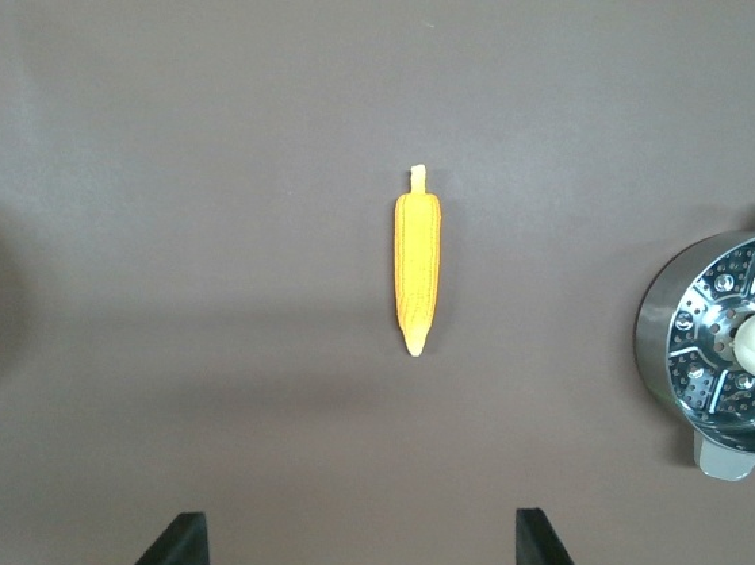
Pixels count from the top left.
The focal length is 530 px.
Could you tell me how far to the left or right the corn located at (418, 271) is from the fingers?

Centering the tool tip on the corn located at (418, 271) calls for a sideways translation of 3.6 cm right.

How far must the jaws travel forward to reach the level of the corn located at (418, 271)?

The along-axis distance from the fingertips to the corn located at (418, 271) works out to 41.1 cm.

